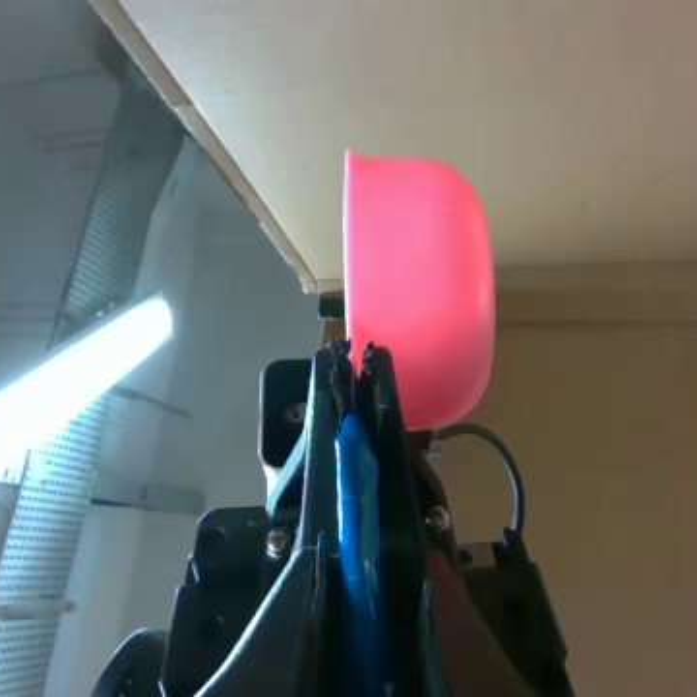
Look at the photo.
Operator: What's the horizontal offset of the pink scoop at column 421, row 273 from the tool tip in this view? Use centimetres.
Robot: Right: 1.0cm
